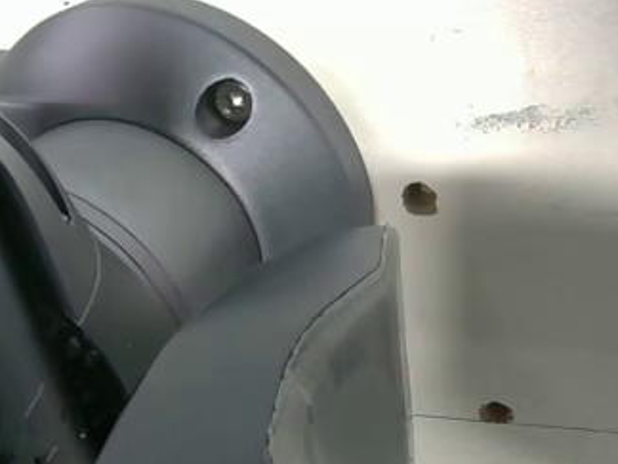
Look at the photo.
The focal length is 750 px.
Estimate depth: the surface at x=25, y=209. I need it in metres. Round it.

That's 0.11 m.

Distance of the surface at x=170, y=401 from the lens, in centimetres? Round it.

I'd estimate 9 cm.

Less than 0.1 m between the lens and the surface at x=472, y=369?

no

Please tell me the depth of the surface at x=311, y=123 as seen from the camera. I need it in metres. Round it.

0.17 m or so.

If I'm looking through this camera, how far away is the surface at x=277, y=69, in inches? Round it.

Roughly 7 in from the viewpoint.

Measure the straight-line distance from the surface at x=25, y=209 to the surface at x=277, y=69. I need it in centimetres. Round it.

The distance is about 7 cm.

